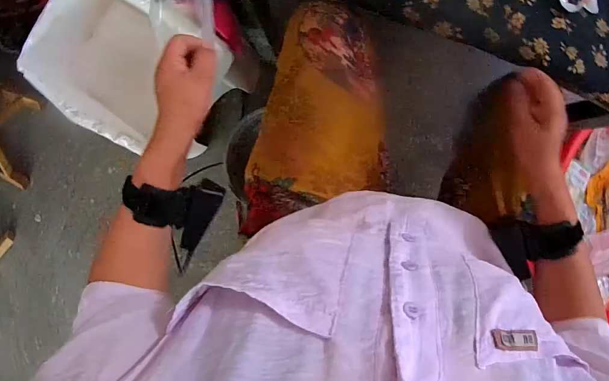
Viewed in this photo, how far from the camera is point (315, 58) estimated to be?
38.6 centimetres

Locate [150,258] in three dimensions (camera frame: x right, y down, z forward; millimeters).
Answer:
(-154, 67, 342)

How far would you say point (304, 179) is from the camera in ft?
1.333

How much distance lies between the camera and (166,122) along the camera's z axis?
31.3 cm

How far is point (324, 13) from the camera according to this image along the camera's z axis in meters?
0.381

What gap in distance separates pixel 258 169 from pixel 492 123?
0.292 meters

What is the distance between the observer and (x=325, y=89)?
15.42 inches

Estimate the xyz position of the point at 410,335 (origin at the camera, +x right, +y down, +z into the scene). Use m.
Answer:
(0.059, 0.082, 0.191)

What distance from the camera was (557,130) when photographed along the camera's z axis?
292 millimetres

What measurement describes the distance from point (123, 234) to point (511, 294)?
351mm

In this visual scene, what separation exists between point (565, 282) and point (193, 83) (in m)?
0.410

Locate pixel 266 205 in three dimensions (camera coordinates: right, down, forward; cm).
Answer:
(-4.4, 1.7, 42.4)

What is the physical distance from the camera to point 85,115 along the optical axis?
0.489m

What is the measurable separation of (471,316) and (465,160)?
29.3 centimetres

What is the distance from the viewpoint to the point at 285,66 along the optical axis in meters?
0.401

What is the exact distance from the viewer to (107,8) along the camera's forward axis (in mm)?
539

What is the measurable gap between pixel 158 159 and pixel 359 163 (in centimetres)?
22.1
